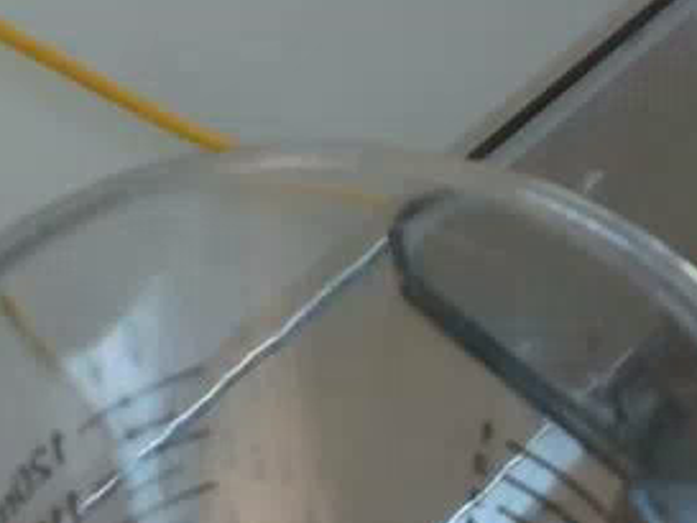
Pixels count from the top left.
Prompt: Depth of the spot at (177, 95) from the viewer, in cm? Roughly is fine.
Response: The depth is 100 cm.

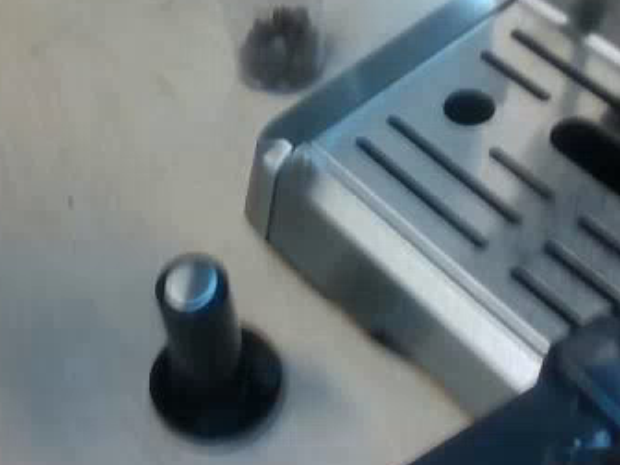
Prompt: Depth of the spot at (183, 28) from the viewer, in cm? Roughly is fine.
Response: The depth is 55 cm.

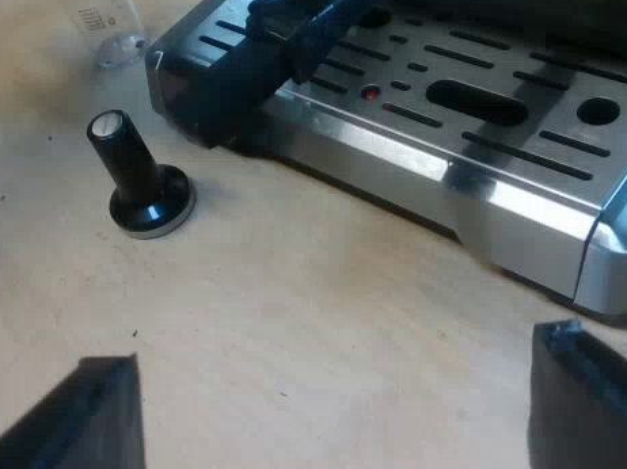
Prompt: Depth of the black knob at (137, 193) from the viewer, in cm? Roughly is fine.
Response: The depth is 48 cm.

